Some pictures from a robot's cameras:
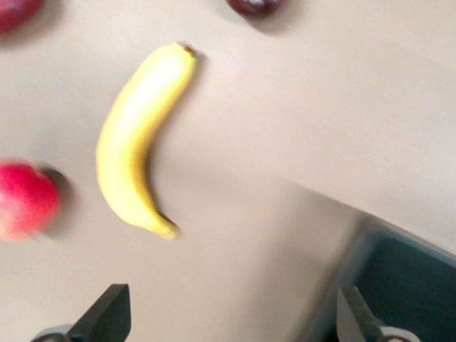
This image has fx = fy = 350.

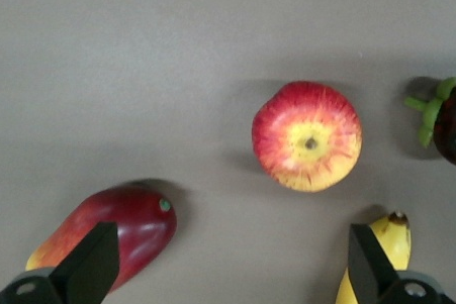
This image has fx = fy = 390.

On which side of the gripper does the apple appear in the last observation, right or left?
right

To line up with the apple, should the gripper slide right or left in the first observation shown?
left

